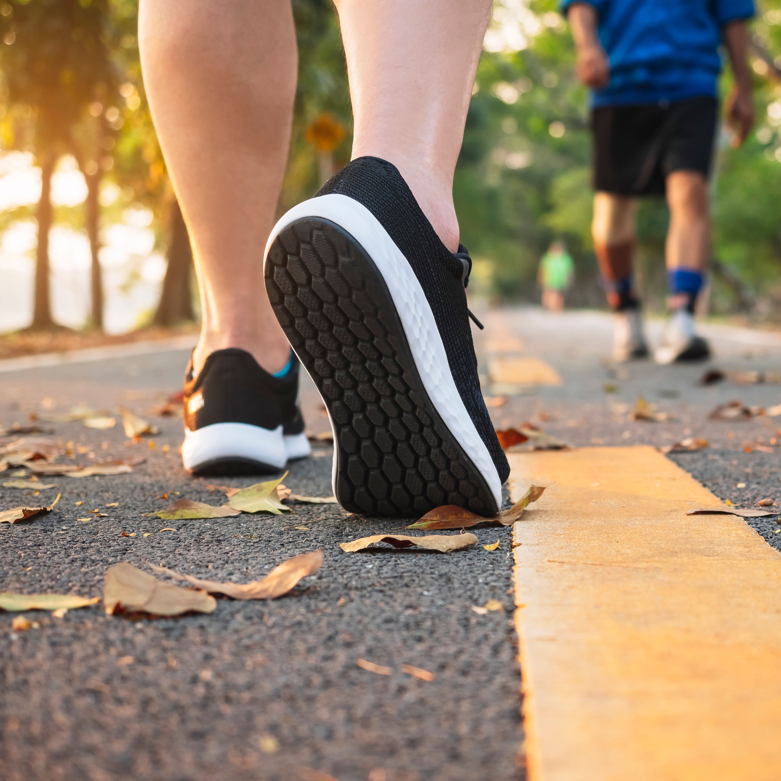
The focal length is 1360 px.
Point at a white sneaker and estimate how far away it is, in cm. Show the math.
Location: (681, 340)
Opposite edges: (673, 362), (687, 310)
Size in pixels = sqrt((687 - 673)^2 + (362 - 310)^2) = 54 px
Physical size: about 12.0 cm
Distance = focal length * physical size / size in pixels = 1360 * 12.0 / 54 = 302.2 cm
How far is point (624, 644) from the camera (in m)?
0.870
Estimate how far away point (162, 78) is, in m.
1.423
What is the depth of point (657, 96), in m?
3.061
